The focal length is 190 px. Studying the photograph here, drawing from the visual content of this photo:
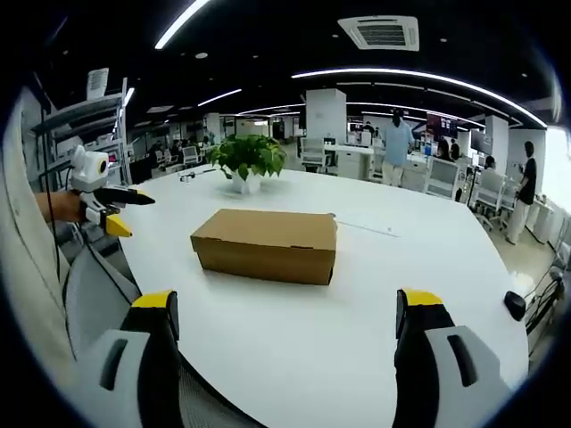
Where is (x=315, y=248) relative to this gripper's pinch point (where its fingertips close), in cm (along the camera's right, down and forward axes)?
(3.9, 1.0, 19.5)

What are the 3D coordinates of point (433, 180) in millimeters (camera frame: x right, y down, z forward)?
(1878, -390, 1849)

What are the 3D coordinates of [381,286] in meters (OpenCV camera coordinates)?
(0.199, 0.158, 0.335)

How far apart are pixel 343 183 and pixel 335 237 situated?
763 millimetres

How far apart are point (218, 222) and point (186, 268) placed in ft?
0.477

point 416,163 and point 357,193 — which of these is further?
point 416,163

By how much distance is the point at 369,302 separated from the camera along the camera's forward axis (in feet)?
0.992

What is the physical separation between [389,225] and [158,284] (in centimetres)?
70.1

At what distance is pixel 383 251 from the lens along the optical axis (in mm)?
444

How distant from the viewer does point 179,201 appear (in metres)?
0.837

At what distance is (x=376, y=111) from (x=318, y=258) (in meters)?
6.579

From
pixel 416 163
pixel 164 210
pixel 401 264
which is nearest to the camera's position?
pixel 401 264

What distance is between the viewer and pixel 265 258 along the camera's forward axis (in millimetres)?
349

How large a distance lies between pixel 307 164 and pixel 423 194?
2.850m

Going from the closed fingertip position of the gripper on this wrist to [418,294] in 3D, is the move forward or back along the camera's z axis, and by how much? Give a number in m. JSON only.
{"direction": "back", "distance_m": 0.046}

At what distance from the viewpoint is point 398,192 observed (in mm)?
900

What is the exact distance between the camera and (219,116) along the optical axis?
18.269 feet

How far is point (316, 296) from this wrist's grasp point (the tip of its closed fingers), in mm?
235

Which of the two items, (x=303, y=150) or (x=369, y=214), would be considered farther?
(x=303, y=150)

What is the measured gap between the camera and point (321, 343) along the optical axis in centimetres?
23.6

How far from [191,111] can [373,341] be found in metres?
7.416

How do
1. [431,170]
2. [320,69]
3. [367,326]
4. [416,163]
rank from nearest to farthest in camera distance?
[367,326], [431,170], [416,163], [320,69]

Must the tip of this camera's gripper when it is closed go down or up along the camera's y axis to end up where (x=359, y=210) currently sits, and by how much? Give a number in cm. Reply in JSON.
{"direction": "up", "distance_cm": 5.6}

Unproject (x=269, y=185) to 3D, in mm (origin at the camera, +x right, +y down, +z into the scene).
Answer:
(-89, -136, 1012)

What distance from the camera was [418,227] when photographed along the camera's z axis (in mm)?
543

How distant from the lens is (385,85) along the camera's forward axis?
12.143ft

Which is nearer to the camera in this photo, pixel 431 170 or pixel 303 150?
pixel 431 170
